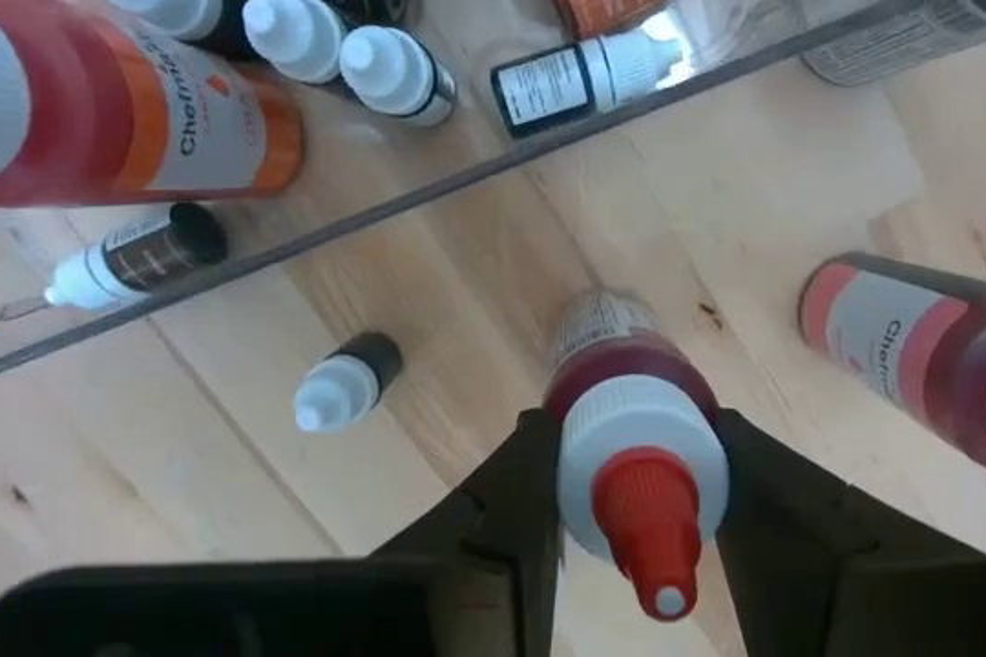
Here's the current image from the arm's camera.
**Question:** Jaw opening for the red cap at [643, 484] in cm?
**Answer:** About 1.2 cm

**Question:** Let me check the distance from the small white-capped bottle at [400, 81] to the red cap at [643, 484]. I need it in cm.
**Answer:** About 9.9 cm

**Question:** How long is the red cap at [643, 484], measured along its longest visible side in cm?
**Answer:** About 2.2 cm

